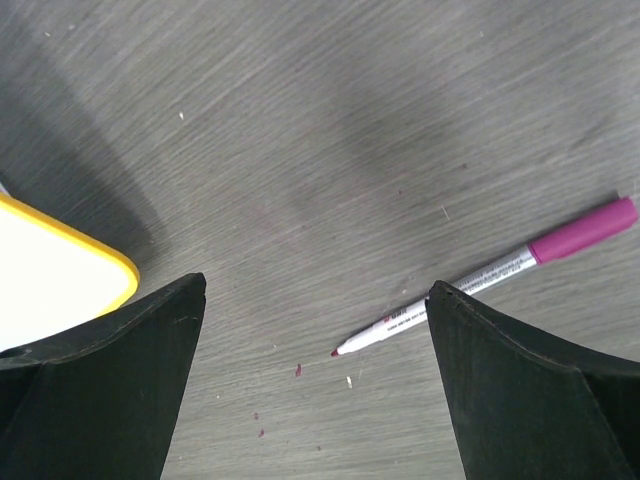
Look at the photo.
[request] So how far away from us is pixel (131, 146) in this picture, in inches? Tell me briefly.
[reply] 9.9 inches.
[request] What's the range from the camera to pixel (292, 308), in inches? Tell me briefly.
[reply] Roughly 9.7 inches from the viewpoint.
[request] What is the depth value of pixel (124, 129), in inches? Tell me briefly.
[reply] The camera is 9.8 inches from pixel (124, 129).
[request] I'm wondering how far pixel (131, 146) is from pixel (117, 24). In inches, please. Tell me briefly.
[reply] Close to 2.8 inches.
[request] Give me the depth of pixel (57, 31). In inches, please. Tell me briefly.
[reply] Roughly 9.6 inches.
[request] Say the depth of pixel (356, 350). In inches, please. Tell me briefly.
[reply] 9.4 inches, roughly.
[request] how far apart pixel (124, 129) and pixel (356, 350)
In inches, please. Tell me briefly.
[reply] Straight line: 8.0 inches.
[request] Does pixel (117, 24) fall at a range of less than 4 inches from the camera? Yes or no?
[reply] no
